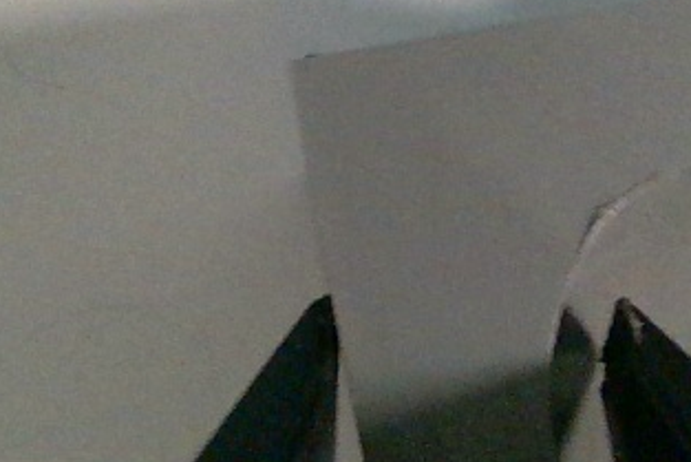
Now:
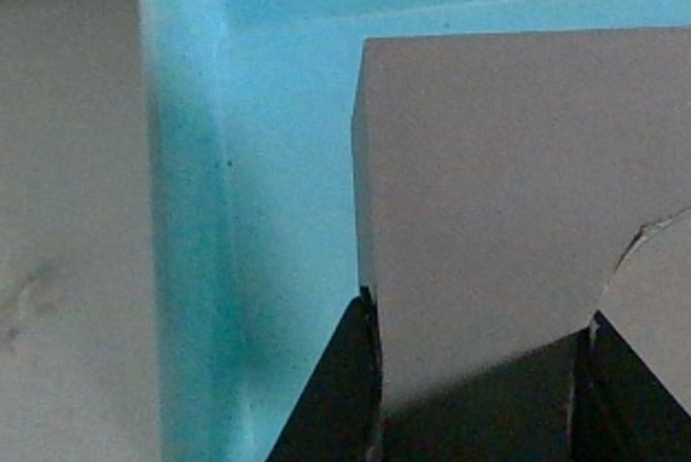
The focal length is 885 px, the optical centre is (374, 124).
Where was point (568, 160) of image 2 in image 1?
moved
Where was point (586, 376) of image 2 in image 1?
on the gripper
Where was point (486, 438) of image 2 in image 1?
moved
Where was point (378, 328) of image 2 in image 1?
on the gripper
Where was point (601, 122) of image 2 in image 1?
moved
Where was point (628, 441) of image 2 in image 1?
on the gripper
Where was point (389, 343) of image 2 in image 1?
on the gripper
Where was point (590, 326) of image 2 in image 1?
on the gripper
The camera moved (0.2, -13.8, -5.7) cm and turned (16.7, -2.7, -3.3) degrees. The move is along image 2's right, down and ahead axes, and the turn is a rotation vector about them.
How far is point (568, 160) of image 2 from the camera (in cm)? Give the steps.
Same point in image 1: it moved, so can't triangulate
Depth by eye ≈ 9.3 cm
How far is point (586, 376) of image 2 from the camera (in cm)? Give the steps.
Same point in image 1: it moves with the camera, so can't triangulate
Depth by eye ≈ 8.6 cm
